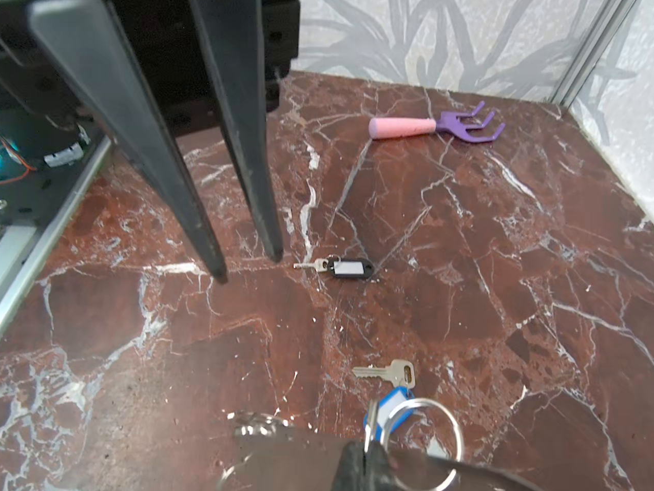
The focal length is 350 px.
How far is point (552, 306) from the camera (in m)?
0.367
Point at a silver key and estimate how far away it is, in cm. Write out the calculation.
Position in the image: (397, 374)
Edges: (360, 367), (413, 375)
Size in the image = sqrt((413 - 360)^2 + (375 - 367)^2) = 54 px
Actual size: about 4.6 cm
Distance = focal length * actual size / size in the image = 350 * 4.6 / 54 = 29.8 cm
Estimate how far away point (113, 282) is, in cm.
30.8
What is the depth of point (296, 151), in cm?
45.4
